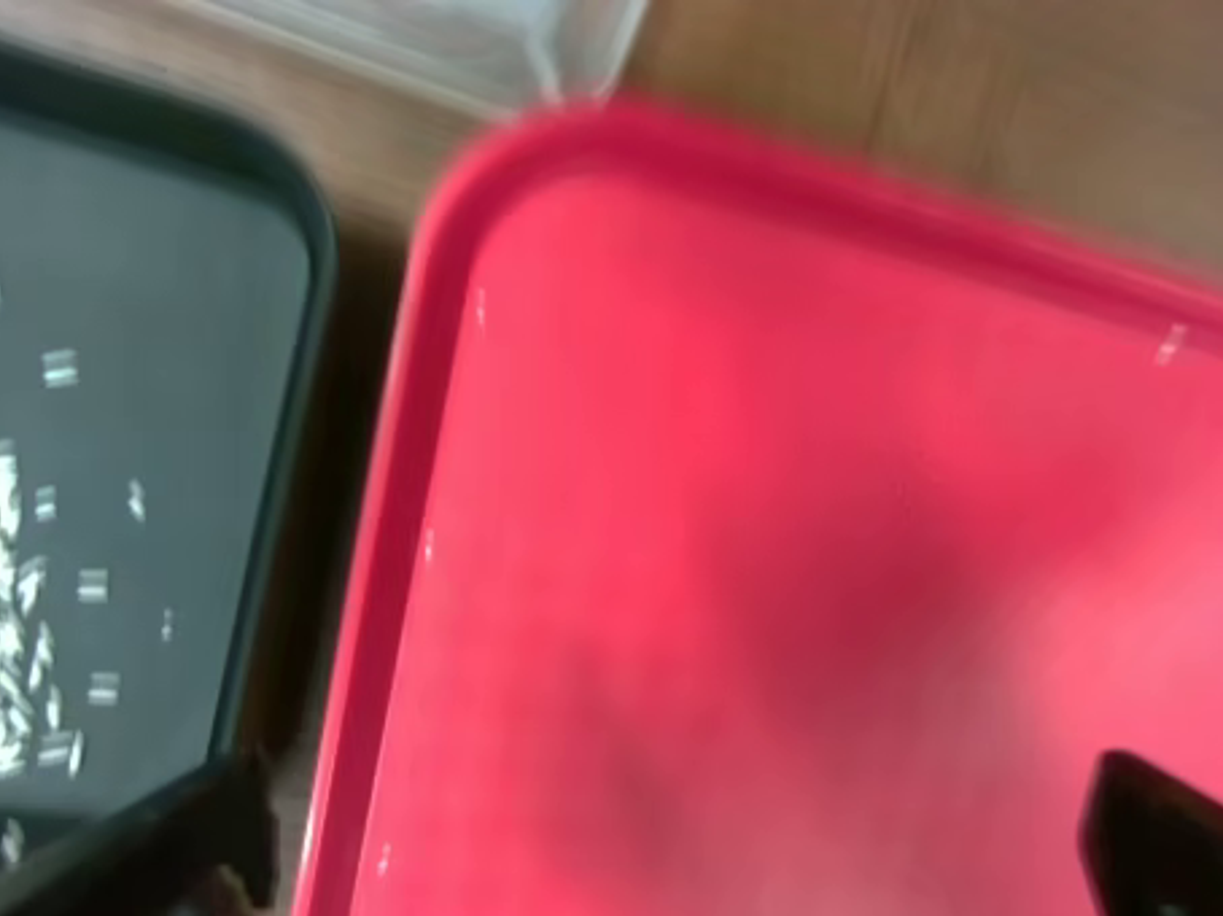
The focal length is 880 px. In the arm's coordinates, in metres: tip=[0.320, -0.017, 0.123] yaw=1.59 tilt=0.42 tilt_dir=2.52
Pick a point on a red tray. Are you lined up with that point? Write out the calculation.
Red tray: at (884, 510)
Going straight down, the gripper lands at: (545, 556)
Error right in the image: about 0.095 m
Error up in the image: about 0.009 m
Image right, in the arm's axes = (cos(yaw), sin(yaw)) = (cos(1.59), sin(1.59)) = (-0.019, 1.000)
Image up, in the arm's axes = (-sin(yaw), cos(yaw)) = (-1.000, -0.019)
Move = error right * image right + error up * image up = 0.095 * (-0.019, 1.000) + 0.009 * (-1.000, -0.019) = (-0.011, 0.095) m
Goal = tip + move = (0.320, -0.017) + (-0.011, 0.095) = (0.309, 0.078) m
Distance to move = sqrt((-0.011)^2 + 0.095^2) = 0.096 m
Lined up (within 0.02 m)? 0.096 >= 0.02, so no
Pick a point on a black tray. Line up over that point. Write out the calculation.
Black tray: at (33, 173)
Going straight down, the gripper lands at: (545, 556)
Error right in the image: about -0.107 m
Error up in the image: about 0.087 m
Image right, in the arm's axes = (cos(yaw), sin(yaw)) = (cos(1.59), sin(1.59)) = (-0.019, 1.000)
Image up, in the arm's axes = (-sin(yaw), cos(yaw)) = (-1.000, -0.019)
Move = error right * image right + error up * image up = -0.107 * (-0.019, 1.000) + 0.087 * (-1.000, -0.019) = (-0.085, -0.109) m
Goal = tip + move = (0.320, -0.017) + (-0.085, -0.109) = (0.235, -0.126) m
Distance to move = sqrt((-0.085)^2 + (-0.109)^2) = 0.138 m
Already lined up (within 0.02 m)? 0.138 >= 0.02, so no
